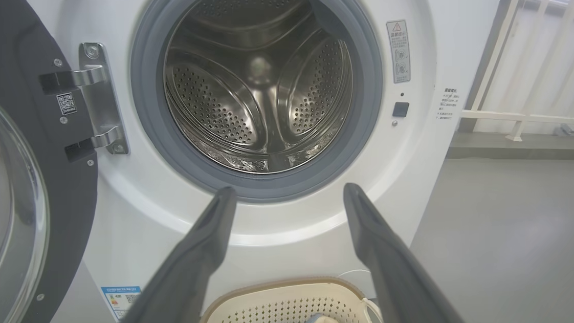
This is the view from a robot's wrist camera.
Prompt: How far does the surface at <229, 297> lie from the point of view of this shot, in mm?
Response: 434mm

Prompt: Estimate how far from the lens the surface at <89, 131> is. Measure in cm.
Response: 27.4cm

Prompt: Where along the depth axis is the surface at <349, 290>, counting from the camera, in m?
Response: 0.456m

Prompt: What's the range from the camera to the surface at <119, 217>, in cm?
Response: 36.3cm

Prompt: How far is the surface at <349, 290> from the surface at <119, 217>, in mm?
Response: 392mm

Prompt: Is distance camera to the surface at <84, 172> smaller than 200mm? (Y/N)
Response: N

